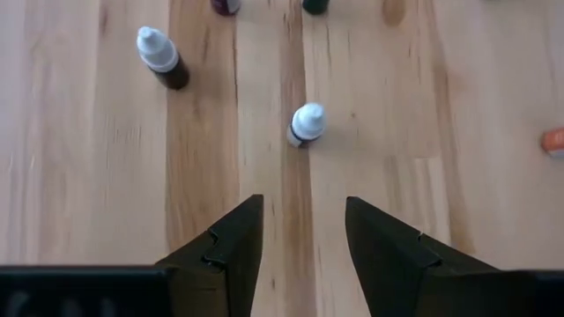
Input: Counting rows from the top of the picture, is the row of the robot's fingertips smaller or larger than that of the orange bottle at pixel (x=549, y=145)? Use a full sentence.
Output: The row number is larger for the robot's fingertips.
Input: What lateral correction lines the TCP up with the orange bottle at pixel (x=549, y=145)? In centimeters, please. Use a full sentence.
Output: Measured sideways from the fingers, the position of the orange bottle at pixel (x=549, y=145) is 16.6 centimeters right.
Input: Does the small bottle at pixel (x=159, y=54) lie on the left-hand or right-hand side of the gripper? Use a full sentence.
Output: The small bottle at pixel (x=159, y=54) lies to the gripper's left.
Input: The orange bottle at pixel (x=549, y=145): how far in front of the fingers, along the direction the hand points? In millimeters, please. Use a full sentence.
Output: The forward distance from the fingertips along the gripper's pointing direction to the orange bottle at pixel (x=549, y=145) is 84 millimeters.
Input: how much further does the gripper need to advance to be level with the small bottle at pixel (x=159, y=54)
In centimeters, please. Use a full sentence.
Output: Along the gripper's pointing direction, the small bottle at pixel (x=159, y=54) lies ahead of the fingertips by 5.5 centimeters.
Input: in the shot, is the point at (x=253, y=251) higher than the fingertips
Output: No.
